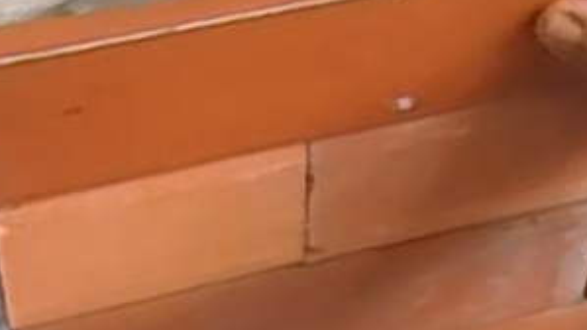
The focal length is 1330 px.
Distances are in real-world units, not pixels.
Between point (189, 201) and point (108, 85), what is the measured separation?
0.063m

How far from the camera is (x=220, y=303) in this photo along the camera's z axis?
1.662 feet

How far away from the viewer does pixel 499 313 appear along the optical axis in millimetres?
562

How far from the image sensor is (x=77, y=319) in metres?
0.487

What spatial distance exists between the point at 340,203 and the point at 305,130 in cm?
3.9

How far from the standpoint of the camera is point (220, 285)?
0.500 meters

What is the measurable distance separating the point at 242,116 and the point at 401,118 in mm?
59

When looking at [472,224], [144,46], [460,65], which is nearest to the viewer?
[144,46]

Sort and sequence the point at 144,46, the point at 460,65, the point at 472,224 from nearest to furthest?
the point at 144,46, the point at 460,65, the point at 472,224

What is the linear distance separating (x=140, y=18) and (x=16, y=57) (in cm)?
3.9

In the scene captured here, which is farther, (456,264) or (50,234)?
(456,264)

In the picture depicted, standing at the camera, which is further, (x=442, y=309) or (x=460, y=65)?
(x=442, y=309)

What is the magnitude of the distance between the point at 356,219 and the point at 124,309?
0.299 feet

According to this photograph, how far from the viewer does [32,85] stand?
1.337ft

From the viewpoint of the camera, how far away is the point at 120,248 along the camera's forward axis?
46.7 centimetres

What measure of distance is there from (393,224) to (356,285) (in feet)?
0.109

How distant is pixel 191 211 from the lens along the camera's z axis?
46.4 cm

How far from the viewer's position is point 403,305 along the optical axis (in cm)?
53.4

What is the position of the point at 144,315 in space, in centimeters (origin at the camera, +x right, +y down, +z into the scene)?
(-5.6, 5.6, 49.7)

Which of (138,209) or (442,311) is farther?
(442,311)

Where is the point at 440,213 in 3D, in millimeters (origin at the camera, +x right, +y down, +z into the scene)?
(56, 18, 504)

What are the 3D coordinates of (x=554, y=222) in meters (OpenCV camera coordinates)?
(0.103, 0.023, 0.527)

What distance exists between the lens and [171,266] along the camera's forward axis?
0.481 m
